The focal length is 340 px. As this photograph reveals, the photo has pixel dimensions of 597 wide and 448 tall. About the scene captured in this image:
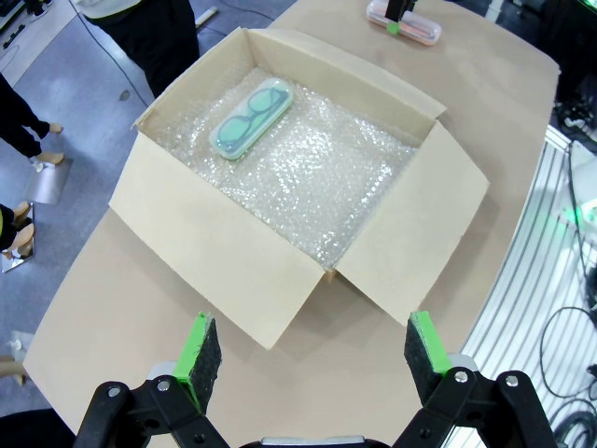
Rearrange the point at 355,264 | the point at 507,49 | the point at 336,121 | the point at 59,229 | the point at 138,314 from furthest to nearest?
the point at 59,229 → the point at 507,49 → the point at 336,121 → the point at 138,314 → the point at 355,264

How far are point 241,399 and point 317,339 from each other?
14.1 centimetres

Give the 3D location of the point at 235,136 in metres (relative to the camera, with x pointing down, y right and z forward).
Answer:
(-0.144, -0.098, 0.508)

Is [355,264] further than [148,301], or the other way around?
[148,301]

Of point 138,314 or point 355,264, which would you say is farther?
point 138,314

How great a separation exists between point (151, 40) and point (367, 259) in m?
0.921

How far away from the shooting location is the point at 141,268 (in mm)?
499

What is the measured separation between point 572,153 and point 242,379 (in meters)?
0.904

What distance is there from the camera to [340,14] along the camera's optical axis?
62.9cm

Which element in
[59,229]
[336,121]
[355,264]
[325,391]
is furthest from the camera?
[59,229]

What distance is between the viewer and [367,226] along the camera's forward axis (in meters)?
0.375

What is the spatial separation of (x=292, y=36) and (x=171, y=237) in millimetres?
385

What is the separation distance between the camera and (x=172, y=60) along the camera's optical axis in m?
0.953

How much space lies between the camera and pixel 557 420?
48.7 cm

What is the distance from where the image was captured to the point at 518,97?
539 mm

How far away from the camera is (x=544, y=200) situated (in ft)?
2.062

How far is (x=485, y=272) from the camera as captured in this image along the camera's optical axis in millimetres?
454

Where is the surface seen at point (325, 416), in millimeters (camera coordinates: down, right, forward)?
(259, 37, 418)

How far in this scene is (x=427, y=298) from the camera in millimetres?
453

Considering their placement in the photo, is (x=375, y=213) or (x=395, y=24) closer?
(x=375, y=213)

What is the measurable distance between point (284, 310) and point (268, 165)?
234 mm

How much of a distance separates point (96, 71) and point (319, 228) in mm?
2293

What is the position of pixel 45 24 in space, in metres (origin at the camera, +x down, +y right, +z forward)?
(-1.845, -2.285, 2.005)
